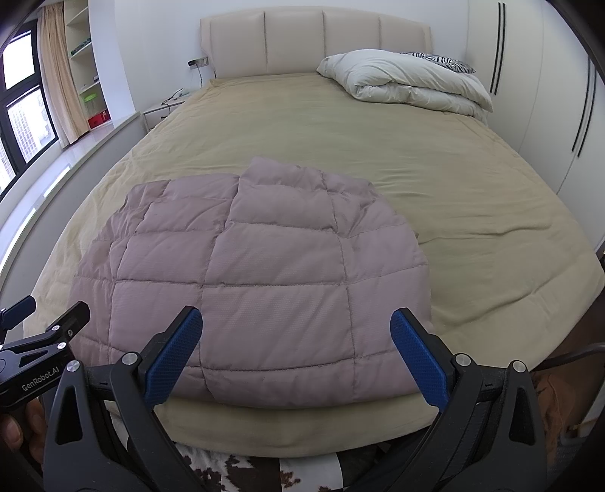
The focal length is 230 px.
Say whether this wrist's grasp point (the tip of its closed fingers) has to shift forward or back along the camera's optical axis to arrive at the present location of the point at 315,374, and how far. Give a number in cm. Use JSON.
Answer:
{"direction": "forward", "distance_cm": 4.4}

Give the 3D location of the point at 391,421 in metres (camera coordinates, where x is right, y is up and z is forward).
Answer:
(0.094, -0.174, 0.180)

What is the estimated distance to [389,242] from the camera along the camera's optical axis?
8.86 inches

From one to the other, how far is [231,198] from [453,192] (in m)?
0.456

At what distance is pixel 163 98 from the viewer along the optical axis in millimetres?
1603

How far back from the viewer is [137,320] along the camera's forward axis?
190 mm

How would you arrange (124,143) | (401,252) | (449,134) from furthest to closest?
(124,143), (449,134), (401,252)

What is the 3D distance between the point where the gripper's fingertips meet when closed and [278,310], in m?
0.067

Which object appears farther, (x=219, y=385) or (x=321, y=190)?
(x=321, y=190)

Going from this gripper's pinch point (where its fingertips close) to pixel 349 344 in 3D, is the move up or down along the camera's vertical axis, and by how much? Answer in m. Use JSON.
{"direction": "down", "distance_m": 0.041}

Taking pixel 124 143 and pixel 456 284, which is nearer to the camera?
pixel 456 284

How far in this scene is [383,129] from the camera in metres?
0.646

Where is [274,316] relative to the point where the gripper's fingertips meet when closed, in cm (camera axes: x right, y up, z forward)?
(-2.1, -1.8, 6.1)

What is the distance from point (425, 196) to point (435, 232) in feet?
0.335

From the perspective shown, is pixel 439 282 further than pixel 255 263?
Yes

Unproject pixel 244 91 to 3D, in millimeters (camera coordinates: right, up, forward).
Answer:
(-301, 877, 1074)

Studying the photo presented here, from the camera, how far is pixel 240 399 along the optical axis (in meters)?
0.171

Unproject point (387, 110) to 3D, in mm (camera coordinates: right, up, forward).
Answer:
(362, 570, 802)

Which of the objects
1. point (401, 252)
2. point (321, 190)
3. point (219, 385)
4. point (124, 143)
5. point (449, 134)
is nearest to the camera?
point (219, 385)

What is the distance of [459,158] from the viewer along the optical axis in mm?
549

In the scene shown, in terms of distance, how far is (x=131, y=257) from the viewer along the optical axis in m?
0.233

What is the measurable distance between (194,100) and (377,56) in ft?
3.405

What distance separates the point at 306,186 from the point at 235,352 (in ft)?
0.646

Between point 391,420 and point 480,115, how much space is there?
1.538m

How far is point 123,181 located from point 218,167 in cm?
31.2

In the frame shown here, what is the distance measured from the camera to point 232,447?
170 millimetres

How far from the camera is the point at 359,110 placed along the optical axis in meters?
0.768
